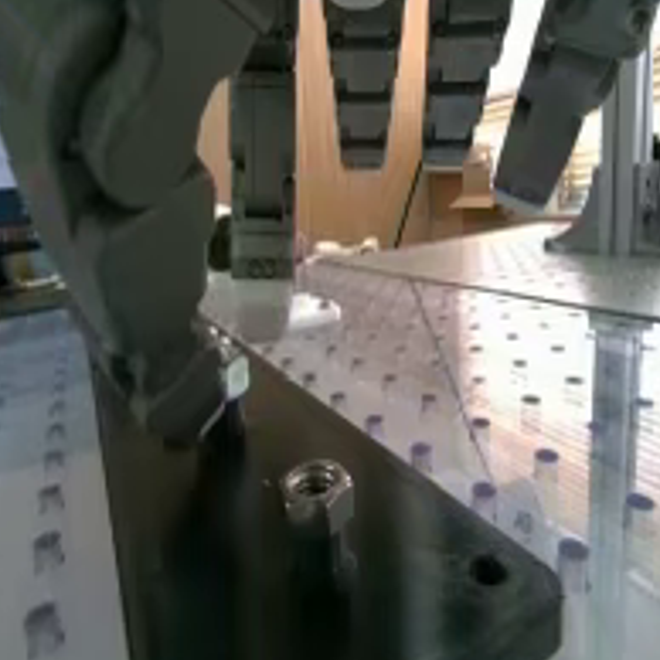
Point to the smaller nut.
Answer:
(318, 491)

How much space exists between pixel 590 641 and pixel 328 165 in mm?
3041

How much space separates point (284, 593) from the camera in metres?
0.09

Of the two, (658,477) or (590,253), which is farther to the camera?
(590,253)

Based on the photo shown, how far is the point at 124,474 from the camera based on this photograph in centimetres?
13.0

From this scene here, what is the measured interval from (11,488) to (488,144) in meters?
3.45

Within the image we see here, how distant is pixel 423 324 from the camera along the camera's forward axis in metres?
0.26

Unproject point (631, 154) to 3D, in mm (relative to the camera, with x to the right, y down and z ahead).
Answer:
(264, -116, 402)

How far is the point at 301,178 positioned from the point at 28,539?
2.89 m

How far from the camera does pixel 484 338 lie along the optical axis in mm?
229

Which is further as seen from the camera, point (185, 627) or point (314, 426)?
point (314, 426)

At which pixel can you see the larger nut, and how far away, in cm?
(239, 379), 14.3 cm

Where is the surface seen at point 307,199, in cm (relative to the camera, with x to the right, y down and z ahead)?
(-13.9, -62.4, 293.8)

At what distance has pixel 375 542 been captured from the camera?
95mm

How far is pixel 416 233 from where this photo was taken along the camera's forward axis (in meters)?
3.45

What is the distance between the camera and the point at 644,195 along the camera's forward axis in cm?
40.3

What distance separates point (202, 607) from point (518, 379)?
5.44 inches

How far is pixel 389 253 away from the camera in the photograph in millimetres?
571

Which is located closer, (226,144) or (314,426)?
(314,426)
